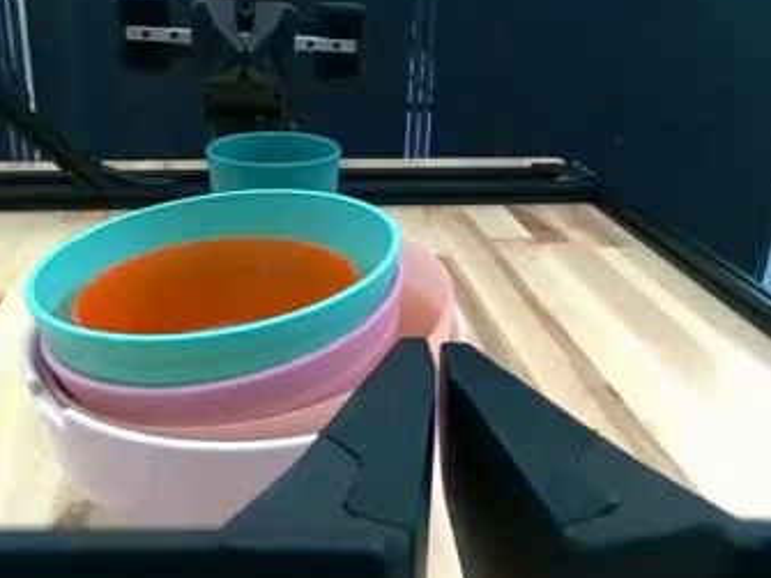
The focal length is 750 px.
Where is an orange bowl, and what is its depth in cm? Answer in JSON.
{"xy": [210, 284], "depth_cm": 36.6}
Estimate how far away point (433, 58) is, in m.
1.618
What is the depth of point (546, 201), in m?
0.806
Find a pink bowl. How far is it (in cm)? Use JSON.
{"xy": [327, 374], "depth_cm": 25.5}
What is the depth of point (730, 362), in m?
0.477
